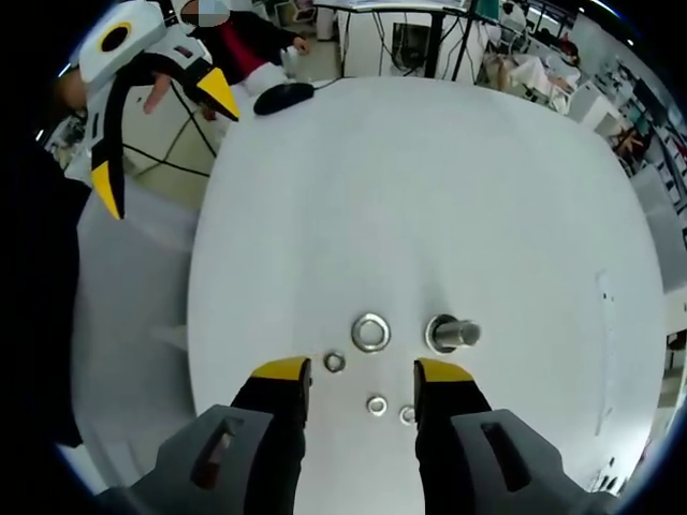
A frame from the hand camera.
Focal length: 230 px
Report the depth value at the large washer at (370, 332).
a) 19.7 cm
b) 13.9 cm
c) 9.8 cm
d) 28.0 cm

a

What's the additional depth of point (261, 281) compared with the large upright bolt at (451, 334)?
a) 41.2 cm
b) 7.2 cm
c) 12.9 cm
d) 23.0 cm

b

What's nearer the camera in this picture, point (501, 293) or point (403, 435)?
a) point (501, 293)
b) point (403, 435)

b

